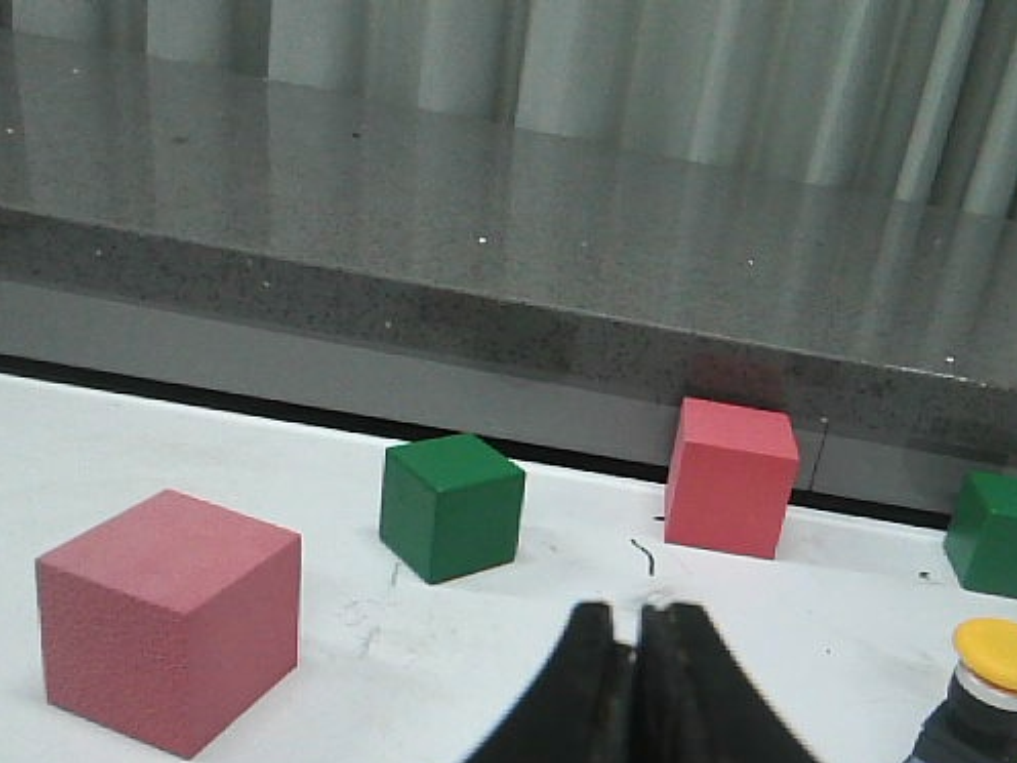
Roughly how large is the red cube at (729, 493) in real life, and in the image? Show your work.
True size ~ 7.8 cm
Endpoints: (720, 550), (743, 409)
Size in the image = sqrt((743 - 720)**2 + (550 - 409)**2) = 143 px
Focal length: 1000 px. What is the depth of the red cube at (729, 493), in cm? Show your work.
Depth = focal length * true size / size in the image = 1000 * 7.8 / 143 = 54.5 cm
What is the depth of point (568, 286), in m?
0.596
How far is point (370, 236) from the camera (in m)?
0.613
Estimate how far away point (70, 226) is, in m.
0.544
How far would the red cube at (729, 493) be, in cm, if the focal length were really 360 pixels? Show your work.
Depth = focal length * true size / size in the image = 360 * 7.8 / 143 = 19.6 cm
